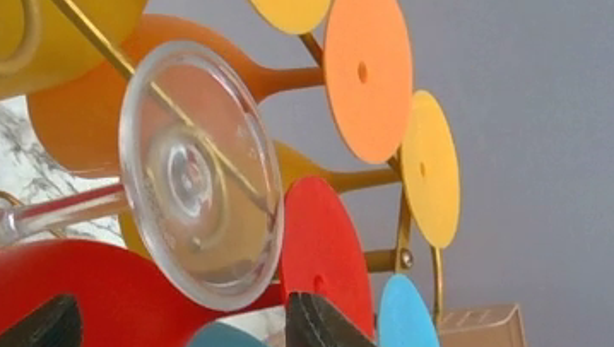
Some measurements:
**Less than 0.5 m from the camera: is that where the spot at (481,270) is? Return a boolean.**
false

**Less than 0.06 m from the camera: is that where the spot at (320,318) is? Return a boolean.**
false

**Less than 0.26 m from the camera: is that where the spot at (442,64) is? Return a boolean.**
false

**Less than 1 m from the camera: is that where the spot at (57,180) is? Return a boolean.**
true

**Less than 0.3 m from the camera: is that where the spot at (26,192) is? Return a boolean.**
false

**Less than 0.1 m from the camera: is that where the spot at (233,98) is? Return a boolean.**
false

